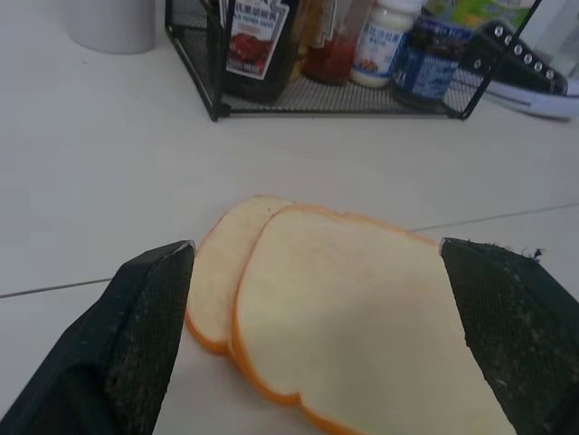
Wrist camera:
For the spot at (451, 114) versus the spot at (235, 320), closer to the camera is the spot at (235, 320).
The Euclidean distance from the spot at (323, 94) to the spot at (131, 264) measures 32.7cm.
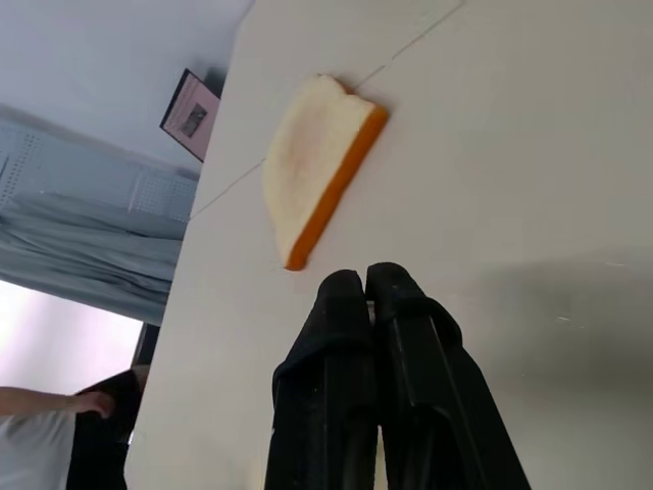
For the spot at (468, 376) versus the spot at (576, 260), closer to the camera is the spot at (468, 376).
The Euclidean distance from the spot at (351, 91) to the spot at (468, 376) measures 22.9cm.
